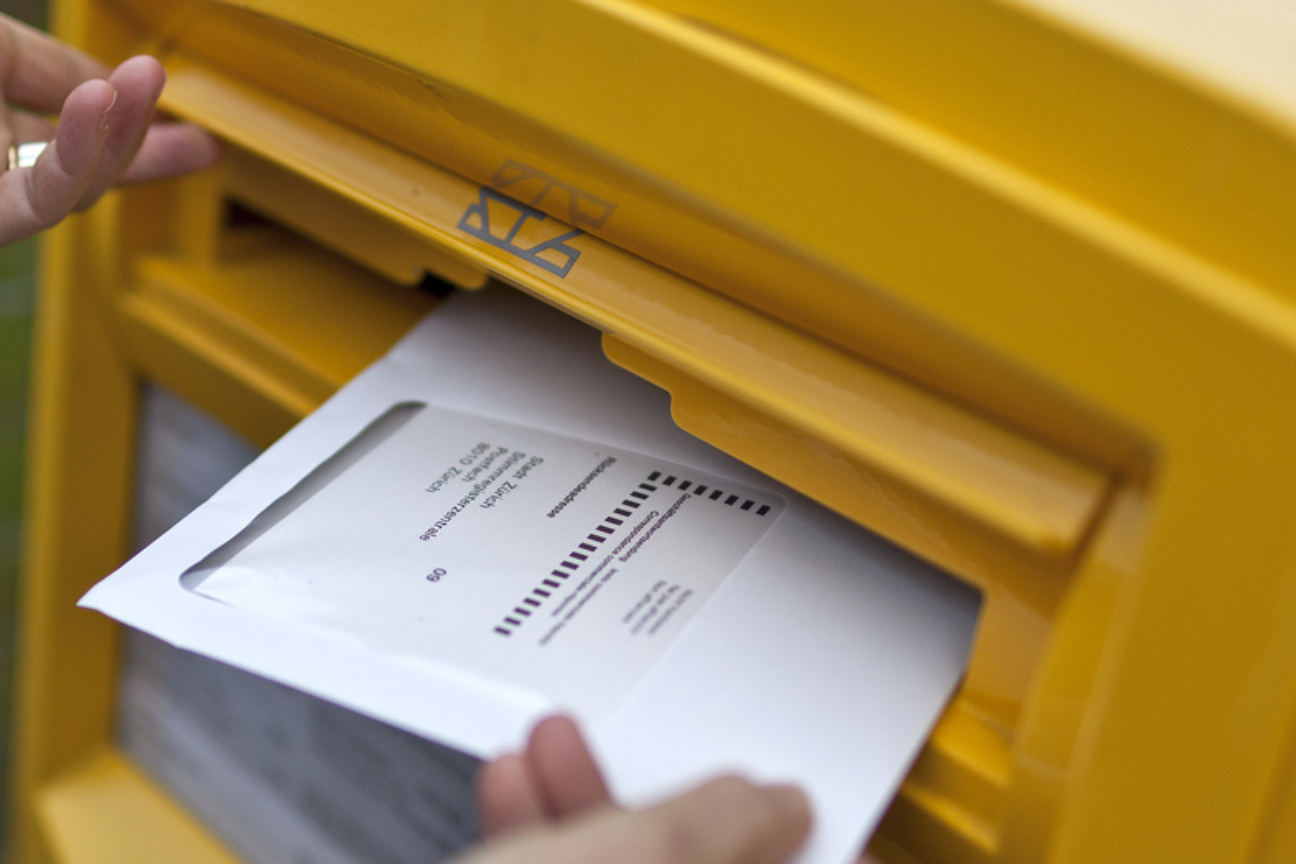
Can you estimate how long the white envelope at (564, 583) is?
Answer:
20.4 cm
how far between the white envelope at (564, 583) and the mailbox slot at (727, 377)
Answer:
7.1 cm
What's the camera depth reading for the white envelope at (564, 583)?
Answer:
51.9 cm
